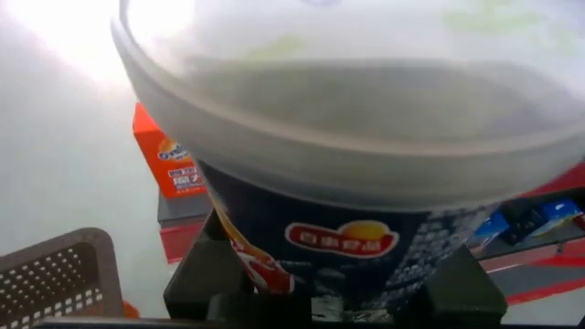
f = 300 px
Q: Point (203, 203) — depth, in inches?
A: 11.5
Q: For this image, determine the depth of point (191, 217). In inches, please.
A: 11.2
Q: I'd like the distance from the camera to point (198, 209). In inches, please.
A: 11.3
